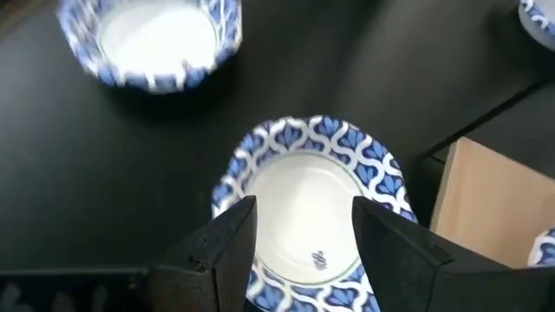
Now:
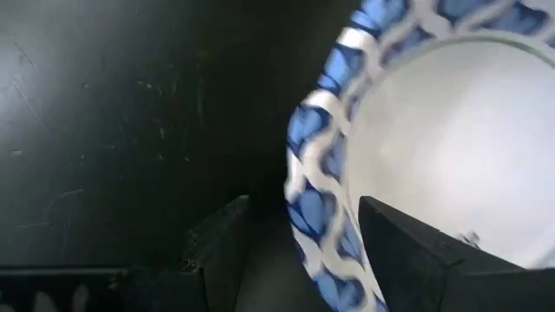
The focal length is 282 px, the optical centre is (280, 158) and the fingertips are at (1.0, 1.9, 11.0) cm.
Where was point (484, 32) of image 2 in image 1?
[301, 149]
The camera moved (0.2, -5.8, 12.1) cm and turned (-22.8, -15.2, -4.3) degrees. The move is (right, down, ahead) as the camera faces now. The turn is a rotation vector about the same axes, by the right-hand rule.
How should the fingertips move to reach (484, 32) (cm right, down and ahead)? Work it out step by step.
Same point in image 1: (301, 149)
Lens distortion: small
Corrected for the turn = (301, 149) rotated by (22.8, 15.2, 4.3) degrees = (392, 29)
Shift in x = 392 - 484 = -92 px
Pixels from centre = 392 - 280 = 112 px
Depth = (focal length * move right - pixels from centre * move ahead) / shift = (282 * 0.2 - 112 * 12.1) / (-92) = (56.4 - 1355.2) / (-92) = -1298.8 / (-92) = 14.1 cm
Right of the camera: about 10.4 cm
Down from the camera: about -6.4 cm
From the fingertips = (right, down, depth) - fingertips = (10.4, -6.4, 14.1) - (1.0, 1.9, 11.0) = (9.4, -8.3, 3.1) cm
Between the fingers? no
